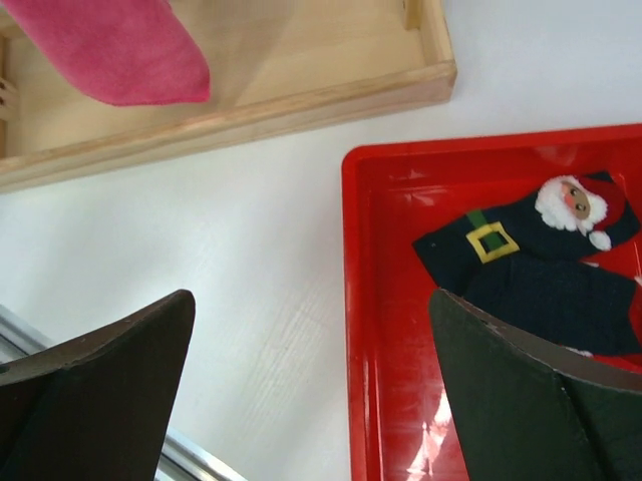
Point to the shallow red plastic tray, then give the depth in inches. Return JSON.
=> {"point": [381, 351], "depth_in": 15.3}
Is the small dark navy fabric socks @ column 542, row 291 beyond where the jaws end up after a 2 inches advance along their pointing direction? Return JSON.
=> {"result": true}
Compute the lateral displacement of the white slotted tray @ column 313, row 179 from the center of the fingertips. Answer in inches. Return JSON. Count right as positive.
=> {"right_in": null}
